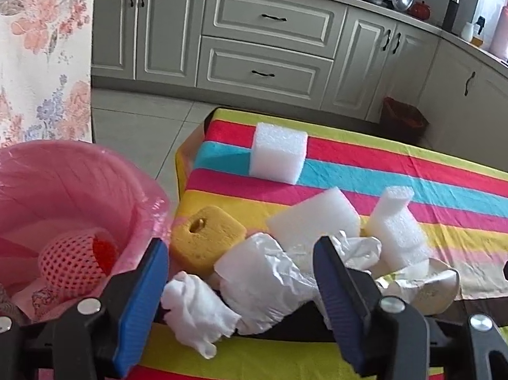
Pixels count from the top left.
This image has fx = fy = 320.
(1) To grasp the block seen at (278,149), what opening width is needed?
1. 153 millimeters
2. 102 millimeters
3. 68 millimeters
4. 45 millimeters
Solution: 3
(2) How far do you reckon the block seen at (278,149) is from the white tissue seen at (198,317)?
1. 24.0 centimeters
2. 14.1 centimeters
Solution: 1
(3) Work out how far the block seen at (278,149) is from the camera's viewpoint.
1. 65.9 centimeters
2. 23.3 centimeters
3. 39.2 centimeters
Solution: 3
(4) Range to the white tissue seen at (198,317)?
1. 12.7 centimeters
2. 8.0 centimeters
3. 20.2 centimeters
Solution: 3
